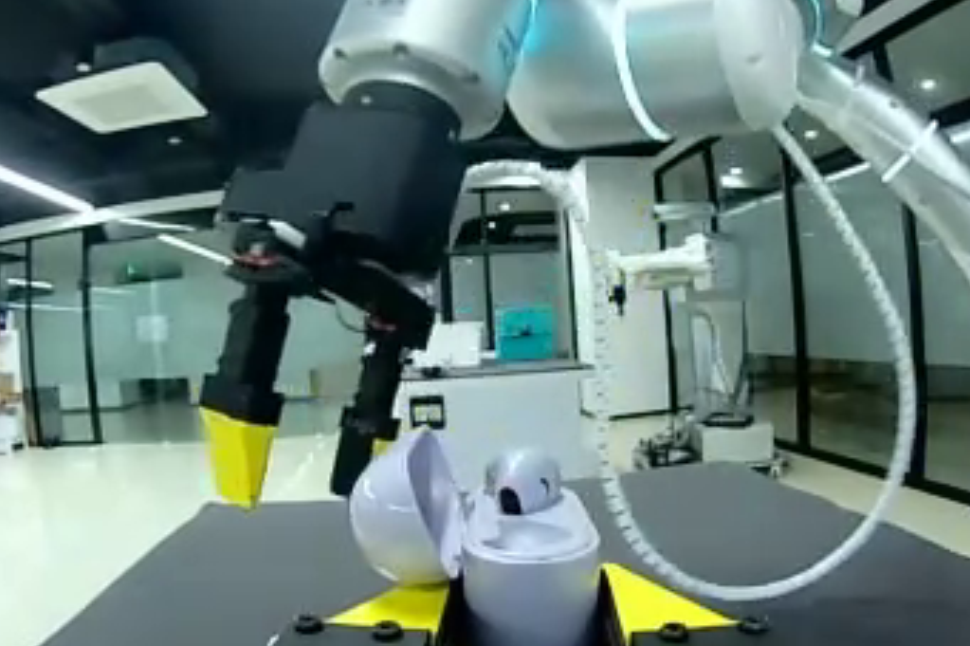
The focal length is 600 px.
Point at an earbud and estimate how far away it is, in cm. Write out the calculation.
Pixel: (524, 476)
Edges: (485, 480), (558, 480)
Apparent size = 558 − 485 = 73 px
True size ≈ 1.5 cm
Depth = focal length × true size / apparent size = 600 × 1.5 / 73 = 12.3 cm
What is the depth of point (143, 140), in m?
3.331
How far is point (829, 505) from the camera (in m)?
0.539
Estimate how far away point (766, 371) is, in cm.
382.2
